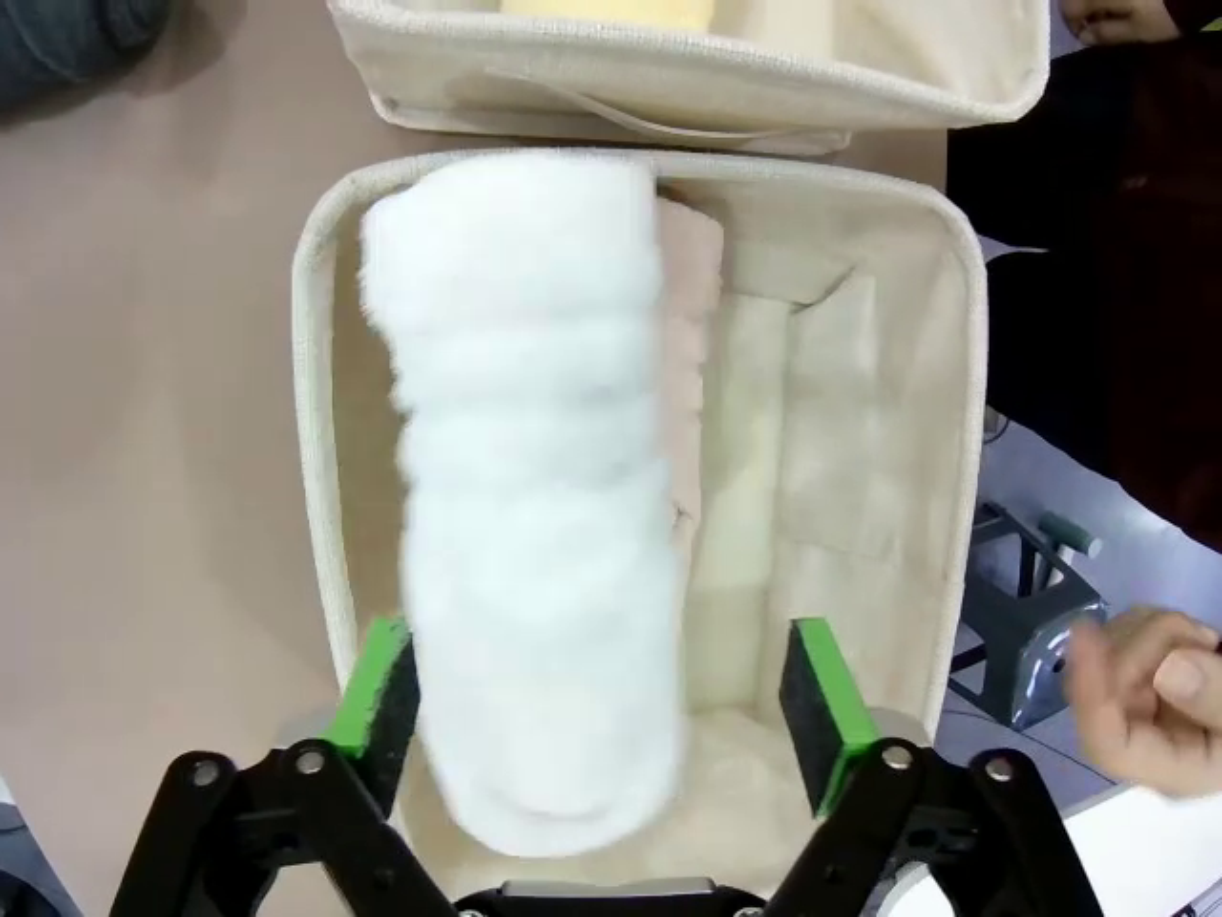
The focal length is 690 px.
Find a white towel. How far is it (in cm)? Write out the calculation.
Location: (537, 537)
Endpoints: (406, 516), (669, 494)
Size in the image = √((669 − 406)² + (516 − 494)²) = 264 px
Physical size ≈ 6.9 cm
Distance = focal length × physical size / size in the image = 690 × 6.9 / 264 = 18.0 cm
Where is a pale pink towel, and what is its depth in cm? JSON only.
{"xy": [692, 268], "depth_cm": 22.5}
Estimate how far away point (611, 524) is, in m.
0.175
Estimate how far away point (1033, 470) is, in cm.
136.6
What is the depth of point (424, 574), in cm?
17.4
